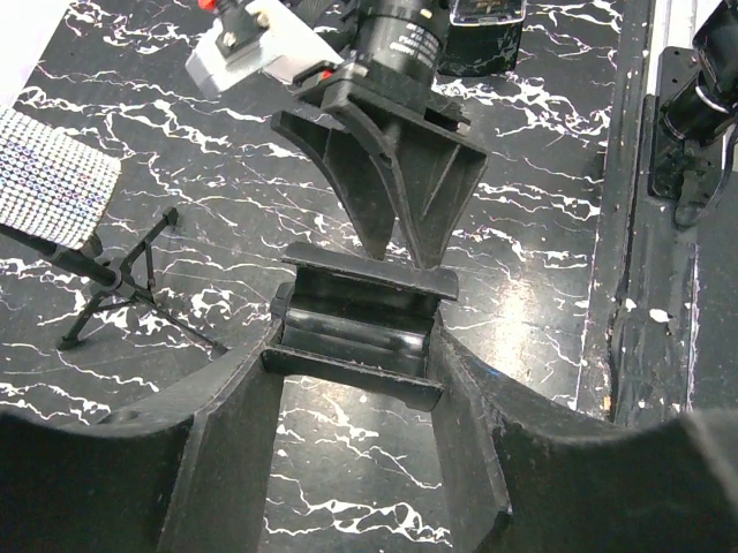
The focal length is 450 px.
Estimate the extra distance from the camera to the point at (155, 143) compared with the point at (383, 330). (Unit: cm) Round it.
40cm

Tell me the distance between the camera and the point at (126, 386). (Unit: cm) Round it.
45cm

quick check: the point at (644, 363) or the point at (298, 128) closer to cam?
The point at (298, 128)

how far between the point at (383, 330) and the point at (379, 522)
(Unit: cm) Round it.
34cm

Looking at this photo, what's the depth of the point at (379, 522)? (Unit: cm) Round it.
40cm

From where this photo was taken, how far away is the point at (677, 25)? (Unit: cm) Round it.
54cm

Taking depth into account, what's the distance between the point at (155, 143) and the point at (298, 128)? (Unit: cm) Round it.
32cm

